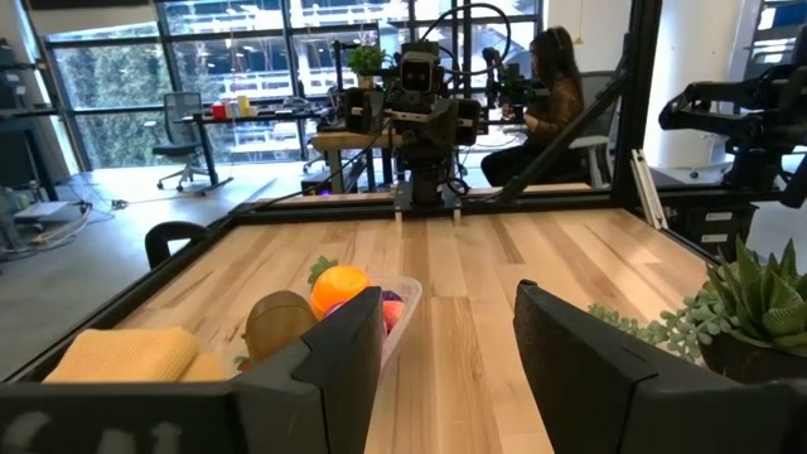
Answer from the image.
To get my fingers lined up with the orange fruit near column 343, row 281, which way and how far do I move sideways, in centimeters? Left 6.5 cm
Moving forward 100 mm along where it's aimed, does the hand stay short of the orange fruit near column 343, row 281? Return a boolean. True
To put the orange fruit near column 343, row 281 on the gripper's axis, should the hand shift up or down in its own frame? Down
